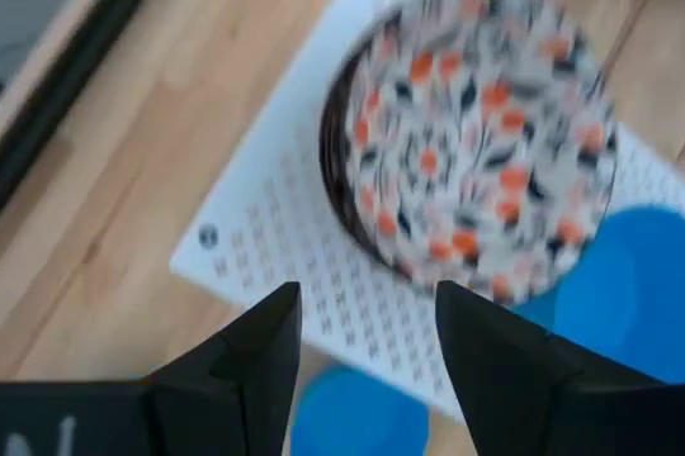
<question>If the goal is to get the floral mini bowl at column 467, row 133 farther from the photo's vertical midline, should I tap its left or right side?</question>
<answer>left</answer>
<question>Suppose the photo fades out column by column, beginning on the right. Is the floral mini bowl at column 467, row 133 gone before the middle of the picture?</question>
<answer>yes</answer>
